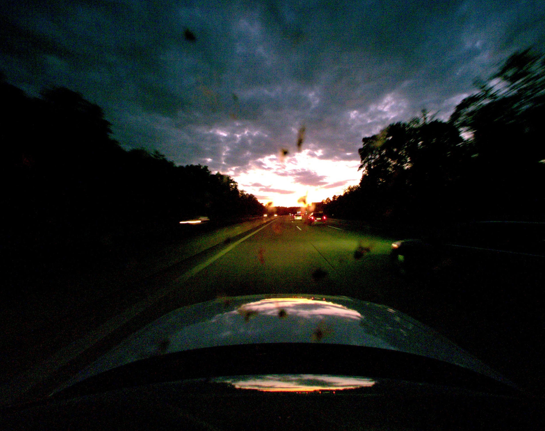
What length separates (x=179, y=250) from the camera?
7.49 meters

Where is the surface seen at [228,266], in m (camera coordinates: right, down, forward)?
(-1.33, 1.49, 6.53)

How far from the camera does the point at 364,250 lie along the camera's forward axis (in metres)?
8.92

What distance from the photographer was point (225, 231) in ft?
43.5

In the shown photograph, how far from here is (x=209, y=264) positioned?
22.5 feet

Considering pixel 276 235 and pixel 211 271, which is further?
pixel 276 235

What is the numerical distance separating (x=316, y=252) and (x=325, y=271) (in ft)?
9.27

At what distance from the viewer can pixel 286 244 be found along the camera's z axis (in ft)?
36.2

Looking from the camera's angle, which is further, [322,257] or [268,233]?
[268,233]

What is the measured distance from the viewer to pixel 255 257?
7.67 meters

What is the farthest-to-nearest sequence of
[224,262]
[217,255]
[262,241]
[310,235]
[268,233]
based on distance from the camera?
[268,233] → [310,235] → [262,241] → [217,255] → [224,262]

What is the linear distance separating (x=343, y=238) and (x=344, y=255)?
224 inches

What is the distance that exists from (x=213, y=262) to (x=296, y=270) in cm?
286

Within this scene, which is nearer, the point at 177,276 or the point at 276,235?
the point at 177,276

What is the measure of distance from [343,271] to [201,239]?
20.6 ft

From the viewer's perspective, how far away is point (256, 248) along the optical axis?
963cm

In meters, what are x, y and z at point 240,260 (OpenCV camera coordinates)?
(-1.09, 1.51, 7.37)

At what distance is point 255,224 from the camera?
26.5 metres

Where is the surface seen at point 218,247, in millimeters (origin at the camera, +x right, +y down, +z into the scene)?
(-2590, 1497, 10386)

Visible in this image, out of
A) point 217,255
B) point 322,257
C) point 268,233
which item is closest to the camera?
point 322,257

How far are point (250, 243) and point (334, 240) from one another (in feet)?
15.4

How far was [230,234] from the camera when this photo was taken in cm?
1420

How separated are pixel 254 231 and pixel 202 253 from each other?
1181 cm
